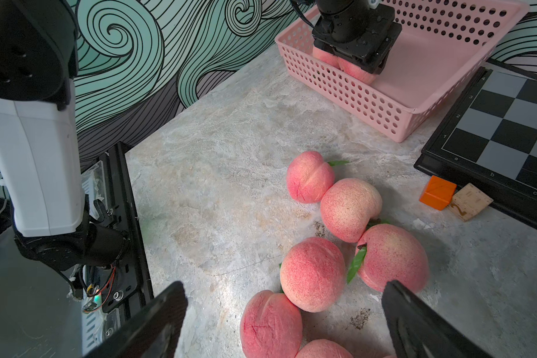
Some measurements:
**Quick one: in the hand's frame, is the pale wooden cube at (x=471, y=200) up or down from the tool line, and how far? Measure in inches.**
You'd move 1.9 inches down.

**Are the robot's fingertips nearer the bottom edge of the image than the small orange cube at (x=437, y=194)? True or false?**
True.

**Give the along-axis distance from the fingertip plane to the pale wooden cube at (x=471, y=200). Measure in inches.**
5.9 inches forward.

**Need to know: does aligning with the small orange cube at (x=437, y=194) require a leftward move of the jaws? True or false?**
false

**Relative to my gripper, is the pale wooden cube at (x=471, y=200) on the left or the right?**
That's right.

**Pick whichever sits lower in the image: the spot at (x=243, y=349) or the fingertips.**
The spot at (x=243, y=349) is lower in the image.

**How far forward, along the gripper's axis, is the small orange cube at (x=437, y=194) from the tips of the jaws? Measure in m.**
About 0.165 metres, forward only.

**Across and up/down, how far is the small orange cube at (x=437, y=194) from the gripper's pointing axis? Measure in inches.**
Move 8.0 inches right and 1.9 inches down.

